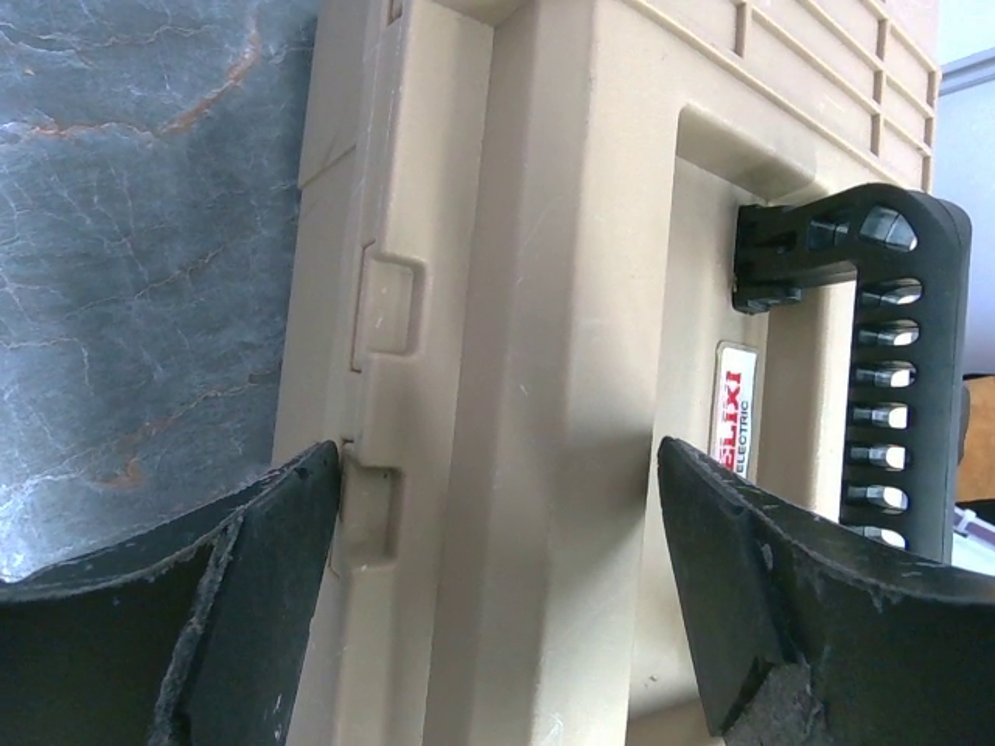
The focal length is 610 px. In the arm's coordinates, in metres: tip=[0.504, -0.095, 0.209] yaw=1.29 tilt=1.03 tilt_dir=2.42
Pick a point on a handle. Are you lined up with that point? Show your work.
Handle: at (893, 240)
Where the gripper would land, going straight down: (498, 455)
Error right in the image ≈ 0.083 m
Error up in the image ≈ 0.053 m
Image right, in the arm's axes = (cos(yaw), sin(yaw)) = (cos(1.29), sin(1.29)) = (0.277, 0.961)
Image up, in the arm's axes = (-sin(yaw), cos(yaw)) = (-0.961, 0.277)
Move = error right * image right + error up * image up = 0.083 * (0.277, 0.961) + 0.053 * (-0.961, 0.277) = (-0.028, 0.094) m
Goal = tip + move = (0.504, -0.095) + (-0.028, 0.094) = (0.476, -0.001) m
Length of the move = sqrt((-0.028)^2 + 0.094^2) = 0.098 m
Lined up (within 0.02 m)? 0.098 >= 0.02, so no
